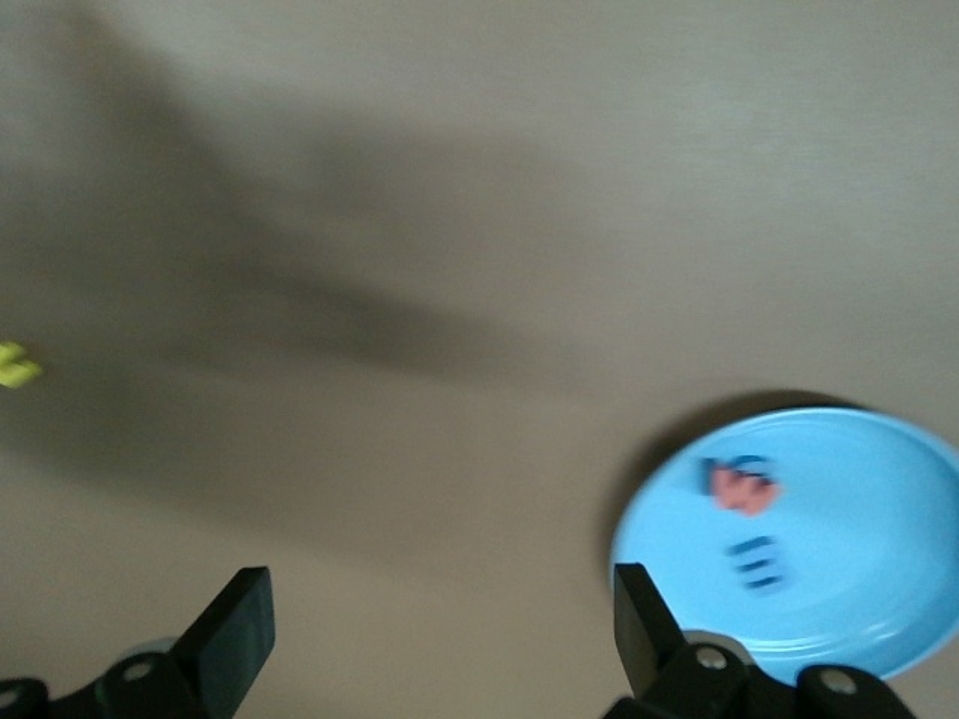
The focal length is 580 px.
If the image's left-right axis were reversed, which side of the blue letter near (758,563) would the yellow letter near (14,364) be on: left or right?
right
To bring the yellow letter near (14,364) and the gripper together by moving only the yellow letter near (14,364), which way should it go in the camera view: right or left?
right
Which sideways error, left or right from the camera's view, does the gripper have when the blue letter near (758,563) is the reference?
left
